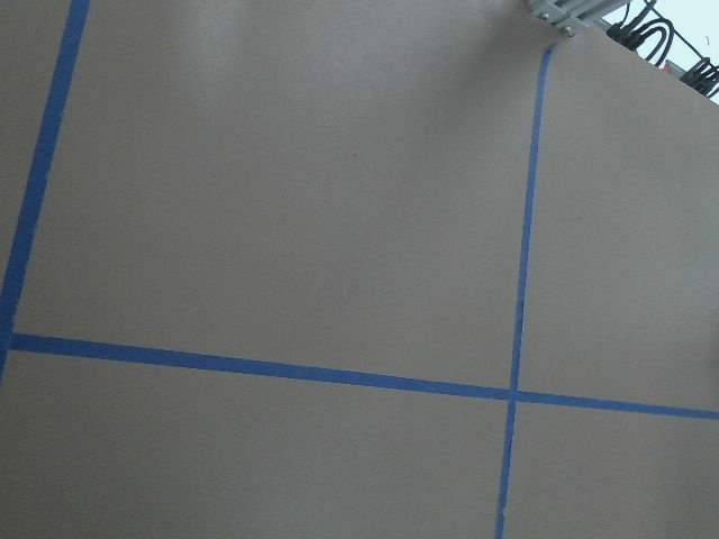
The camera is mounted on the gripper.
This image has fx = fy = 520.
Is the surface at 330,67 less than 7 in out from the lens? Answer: No.
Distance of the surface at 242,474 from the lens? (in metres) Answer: Approximately 0.359 m.
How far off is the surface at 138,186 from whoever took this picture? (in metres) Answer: About 0.338 m.
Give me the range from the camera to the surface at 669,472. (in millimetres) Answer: I'd estimate 584 mm.
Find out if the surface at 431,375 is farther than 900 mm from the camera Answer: No.
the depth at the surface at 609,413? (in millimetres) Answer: I'd say 542 mm.
